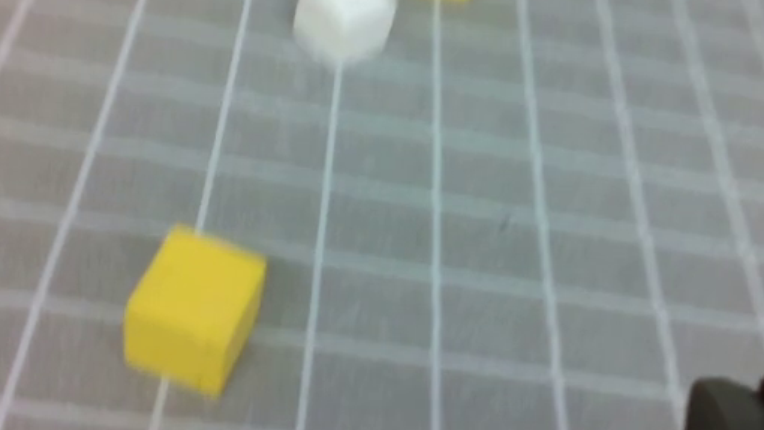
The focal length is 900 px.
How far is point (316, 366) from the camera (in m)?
0.331
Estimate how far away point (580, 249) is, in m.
0.397
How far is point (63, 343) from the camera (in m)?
0.315
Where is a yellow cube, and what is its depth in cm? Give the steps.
Position in the image: (193, 304)
Edge pixels: (166, 376), (219, 239)
Span in the image = √((219 − 166)² + (376 − 239)²) = 147 px
Actual span ≈ 5.1 cm
Distance = focal length × actual span / span in the image = 900 × 5.1 / 147 = 31.2 cm
